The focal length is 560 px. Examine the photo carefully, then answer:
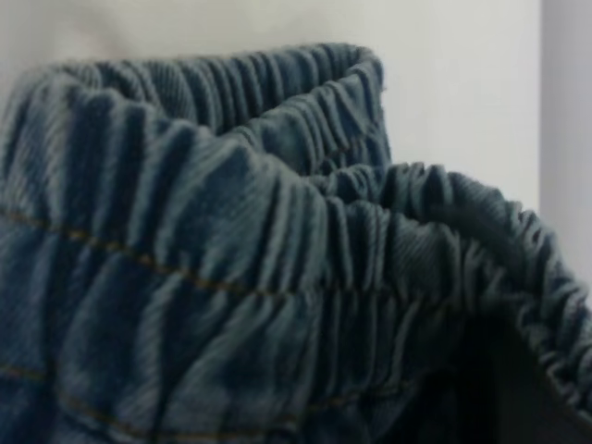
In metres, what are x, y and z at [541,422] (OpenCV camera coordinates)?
(0.036, 0.029, 0.086)

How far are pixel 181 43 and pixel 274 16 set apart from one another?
3.7 centimetres

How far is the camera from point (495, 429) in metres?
0.085

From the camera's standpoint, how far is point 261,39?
15.0 cm

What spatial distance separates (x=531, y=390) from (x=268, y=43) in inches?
4.22

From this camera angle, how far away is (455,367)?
111 millimetres

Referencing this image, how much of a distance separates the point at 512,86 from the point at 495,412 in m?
0.226

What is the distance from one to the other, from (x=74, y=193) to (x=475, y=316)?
0.251ft

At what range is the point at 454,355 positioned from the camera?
0.111 meters

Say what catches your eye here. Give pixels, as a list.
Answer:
- ruffled waistband (278, 232)

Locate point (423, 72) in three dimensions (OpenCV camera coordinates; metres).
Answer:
(0.047, -0.062, 0.224)

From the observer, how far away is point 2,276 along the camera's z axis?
9.1 centimetres

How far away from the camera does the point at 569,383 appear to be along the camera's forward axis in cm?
9.8

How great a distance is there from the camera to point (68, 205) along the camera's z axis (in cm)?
9.2

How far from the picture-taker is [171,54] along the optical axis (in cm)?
12.5
